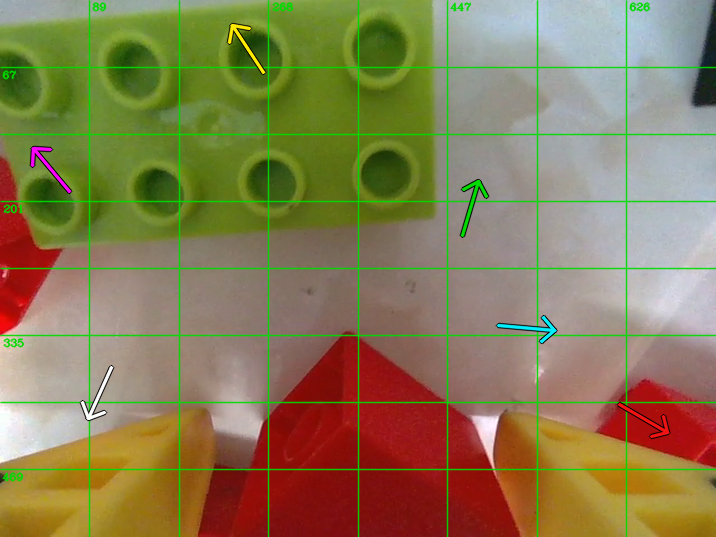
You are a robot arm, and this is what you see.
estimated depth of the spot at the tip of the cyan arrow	0.094 m
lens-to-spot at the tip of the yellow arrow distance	0.057 m
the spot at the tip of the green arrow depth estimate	0.084 m
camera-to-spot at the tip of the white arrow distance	0.102 m
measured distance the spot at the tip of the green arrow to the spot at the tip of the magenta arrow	0.073 m
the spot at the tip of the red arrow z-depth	0.083 m
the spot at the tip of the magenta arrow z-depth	0.062 m
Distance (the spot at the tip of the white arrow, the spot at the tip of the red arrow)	0.123 m
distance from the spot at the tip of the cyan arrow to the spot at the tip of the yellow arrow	0.083 m
